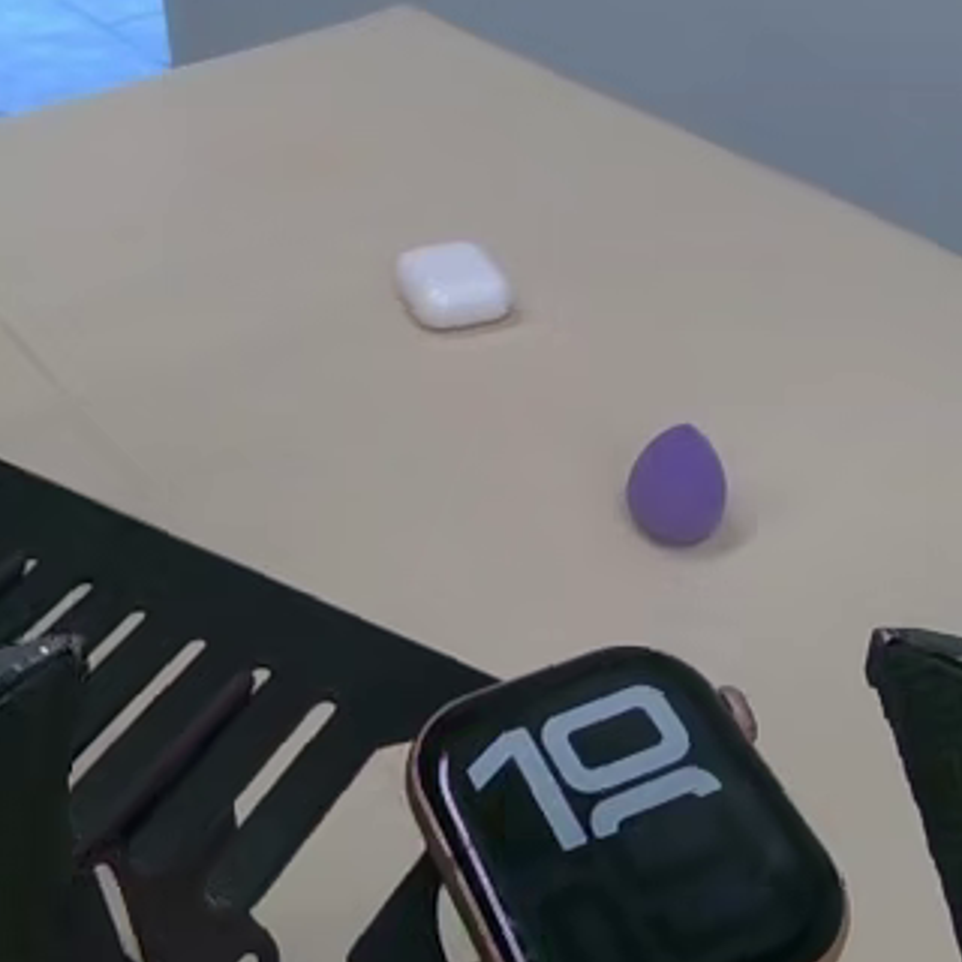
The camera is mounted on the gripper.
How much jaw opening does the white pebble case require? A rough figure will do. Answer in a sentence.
It measures about 5 cm.

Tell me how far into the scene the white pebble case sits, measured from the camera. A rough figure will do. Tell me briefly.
53 cm from the camera.

